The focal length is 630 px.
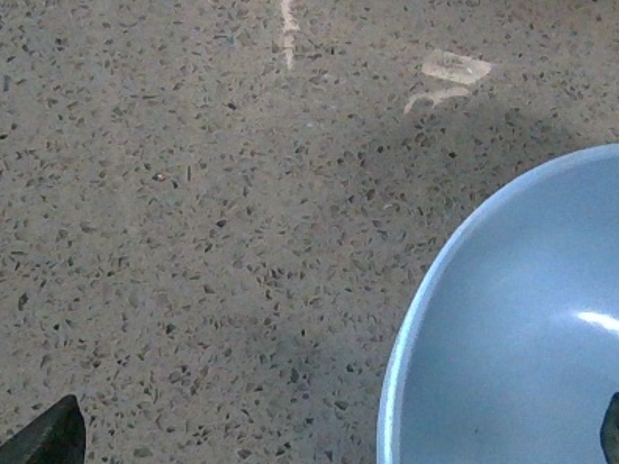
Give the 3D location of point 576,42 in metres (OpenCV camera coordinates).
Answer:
(0.092, -0.065, 0.226)

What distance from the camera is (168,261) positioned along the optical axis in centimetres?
16.8

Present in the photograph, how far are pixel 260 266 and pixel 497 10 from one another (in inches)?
5.05

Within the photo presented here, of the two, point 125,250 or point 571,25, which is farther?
point 571,25

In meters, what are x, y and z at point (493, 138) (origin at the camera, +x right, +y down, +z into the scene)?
(0.058, -0.029, 0.204)

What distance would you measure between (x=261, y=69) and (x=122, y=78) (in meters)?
0.04

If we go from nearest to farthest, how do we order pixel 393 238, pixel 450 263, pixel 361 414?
pixel 450 263 < pixel 361 414 < pixel 393 238

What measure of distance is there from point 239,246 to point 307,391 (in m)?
0.04

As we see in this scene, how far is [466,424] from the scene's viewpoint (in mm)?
160

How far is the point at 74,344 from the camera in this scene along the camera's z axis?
15.5 cm

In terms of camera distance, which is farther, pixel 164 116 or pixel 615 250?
pixel 164 116

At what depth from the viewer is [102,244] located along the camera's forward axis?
0.547 feet

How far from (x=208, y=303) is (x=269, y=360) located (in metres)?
0.02

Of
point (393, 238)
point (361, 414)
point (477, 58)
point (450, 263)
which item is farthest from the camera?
point (477, 58)

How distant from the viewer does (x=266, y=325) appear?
0.17 metres

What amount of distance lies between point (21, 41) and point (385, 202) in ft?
0.39

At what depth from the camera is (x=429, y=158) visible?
0.645 ft

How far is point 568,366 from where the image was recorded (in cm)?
17.5

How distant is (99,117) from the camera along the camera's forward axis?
0.597ft

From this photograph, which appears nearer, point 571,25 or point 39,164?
point 39,164

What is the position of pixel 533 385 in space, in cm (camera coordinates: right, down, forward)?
(6.2, 4.2, 17.1)

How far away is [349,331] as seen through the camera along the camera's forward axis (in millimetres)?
170

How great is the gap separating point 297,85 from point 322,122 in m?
0.01
